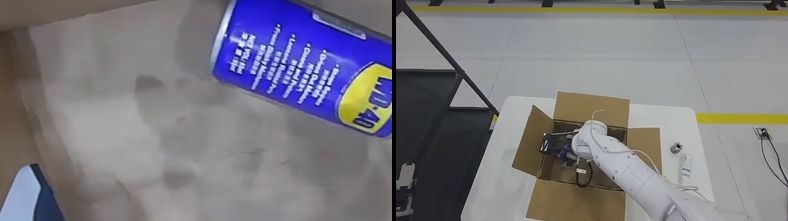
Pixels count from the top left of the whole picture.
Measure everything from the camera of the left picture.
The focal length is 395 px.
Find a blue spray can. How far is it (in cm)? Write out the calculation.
Pixel: (323, 62)
Edge pixels: (315, 117), (351, 22)
Size in pixels = √((351 − 315)² + (117 − 22)²) = 102 px
Physical size ≈ 4.5 cm
Depth = focal length × physical size / size in pixels = 395 × 4.5 / 102 = 17.4 cm
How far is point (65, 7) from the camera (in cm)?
17.6
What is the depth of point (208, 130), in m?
0.222
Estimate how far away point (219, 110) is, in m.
0.219
